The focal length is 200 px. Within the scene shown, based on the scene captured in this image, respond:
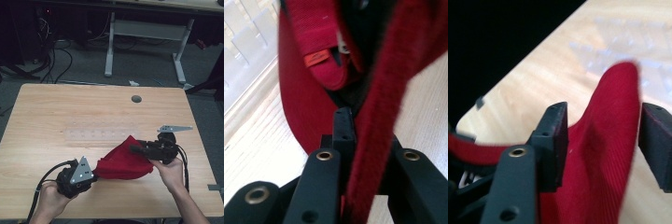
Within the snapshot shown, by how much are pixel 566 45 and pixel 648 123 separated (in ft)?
1.417

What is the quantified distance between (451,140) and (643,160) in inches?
7.45

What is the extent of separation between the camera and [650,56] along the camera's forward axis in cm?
30.3

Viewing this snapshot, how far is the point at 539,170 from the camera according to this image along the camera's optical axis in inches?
3.02

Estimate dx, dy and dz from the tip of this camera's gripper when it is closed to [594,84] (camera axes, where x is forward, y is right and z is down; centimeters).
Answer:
(23.7, 3.7, -5.4)

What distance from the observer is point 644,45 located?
298 mm

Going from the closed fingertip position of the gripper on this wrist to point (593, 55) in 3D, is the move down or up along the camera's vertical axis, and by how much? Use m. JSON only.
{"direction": "up", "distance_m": 0.093}

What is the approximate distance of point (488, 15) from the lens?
71.0 cm

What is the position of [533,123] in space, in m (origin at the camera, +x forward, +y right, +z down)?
(0.378, -0.046, 0.021)

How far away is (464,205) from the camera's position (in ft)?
0.226

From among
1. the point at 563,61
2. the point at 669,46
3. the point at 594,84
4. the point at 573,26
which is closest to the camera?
the point at 669,46

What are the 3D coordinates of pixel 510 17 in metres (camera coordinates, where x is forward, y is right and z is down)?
(0.736, -0.171, -0.331)

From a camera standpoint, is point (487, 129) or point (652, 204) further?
point (487, 129)

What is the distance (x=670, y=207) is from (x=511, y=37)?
0.750 metres

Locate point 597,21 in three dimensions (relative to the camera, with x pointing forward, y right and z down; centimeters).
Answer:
(35.9, 6.7, -16.4)

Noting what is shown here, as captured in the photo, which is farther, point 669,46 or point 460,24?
point 460,24

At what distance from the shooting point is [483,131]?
0.456 m

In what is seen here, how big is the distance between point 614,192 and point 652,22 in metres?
0.255

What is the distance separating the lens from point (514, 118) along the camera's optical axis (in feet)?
1.371

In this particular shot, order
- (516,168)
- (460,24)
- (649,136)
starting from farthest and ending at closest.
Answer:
(460,24) > (649,136) > (516,168)

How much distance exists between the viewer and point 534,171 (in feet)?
0.209

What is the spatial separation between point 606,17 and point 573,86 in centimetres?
21.4

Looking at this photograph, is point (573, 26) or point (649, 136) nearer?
point (649, 136)

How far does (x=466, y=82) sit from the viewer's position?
796 mm

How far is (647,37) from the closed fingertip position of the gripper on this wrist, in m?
0.232

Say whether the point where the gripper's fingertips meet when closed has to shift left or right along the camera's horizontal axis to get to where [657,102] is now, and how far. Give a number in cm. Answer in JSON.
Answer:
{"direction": "right", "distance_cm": 10.6}
